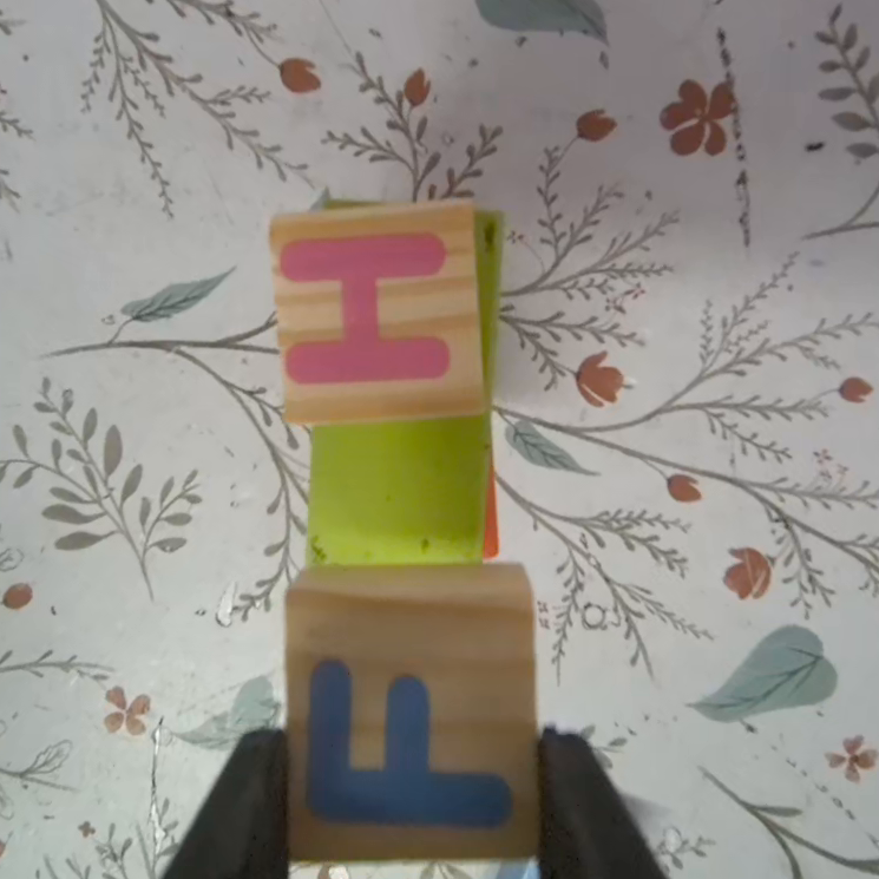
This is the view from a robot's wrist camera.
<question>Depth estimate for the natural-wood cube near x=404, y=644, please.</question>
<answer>approx. 9.1cm</answer>
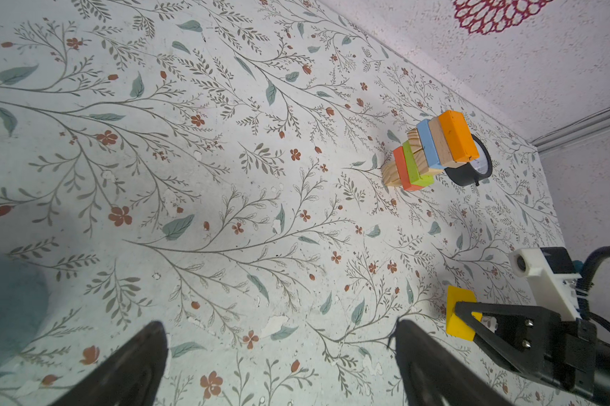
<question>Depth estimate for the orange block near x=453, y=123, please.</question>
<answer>approx. 28.2cm</answer>
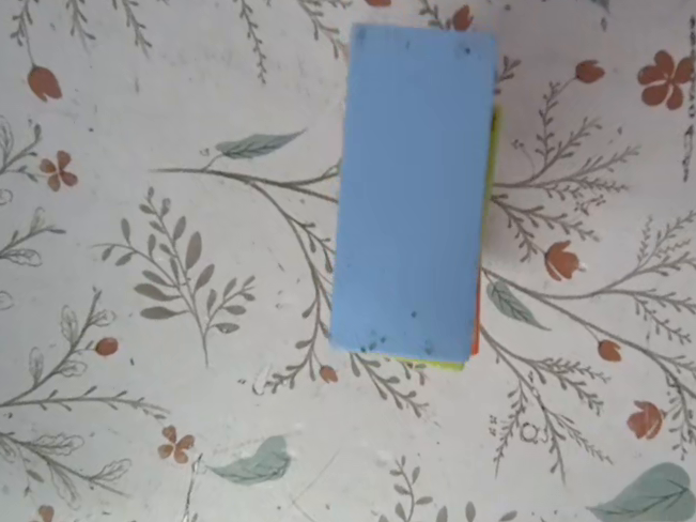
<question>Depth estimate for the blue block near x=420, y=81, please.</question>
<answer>approx. 13.7cm</answer>
